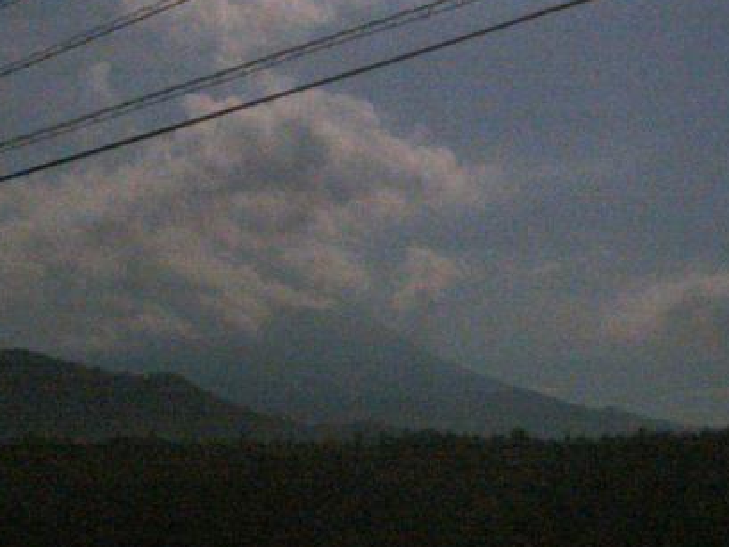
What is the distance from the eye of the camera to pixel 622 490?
48389mm

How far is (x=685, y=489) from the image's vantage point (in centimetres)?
4743

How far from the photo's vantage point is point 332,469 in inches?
2104

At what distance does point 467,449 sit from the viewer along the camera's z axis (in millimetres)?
56115

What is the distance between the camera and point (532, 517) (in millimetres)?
47649

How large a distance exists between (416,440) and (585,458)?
430 inches

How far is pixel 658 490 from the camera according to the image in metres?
47.8

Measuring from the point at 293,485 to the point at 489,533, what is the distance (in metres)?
9.07

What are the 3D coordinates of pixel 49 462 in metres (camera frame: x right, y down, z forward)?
(-14.01, 8.39, 60.07)

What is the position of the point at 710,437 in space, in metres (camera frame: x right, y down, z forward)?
(13.11, 6.22, 52.28)

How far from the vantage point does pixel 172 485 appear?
54.0m

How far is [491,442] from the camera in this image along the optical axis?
190ft

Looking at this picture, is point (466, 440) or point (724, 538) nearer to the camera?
point (724, 538)

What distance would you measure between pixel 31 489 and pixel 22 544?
8137 millimetres

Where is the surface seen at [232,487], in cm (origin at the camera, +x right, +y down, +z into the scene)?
(-511, 828, 5265)

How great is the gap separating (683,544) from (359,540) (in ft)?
34.5

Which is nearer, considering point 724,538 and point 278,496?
point 724,538

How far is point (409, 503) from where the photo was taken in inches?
1952

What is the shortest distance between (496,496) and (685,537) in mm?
8235

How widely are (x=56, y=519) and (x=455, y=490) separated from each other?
15.5 metres
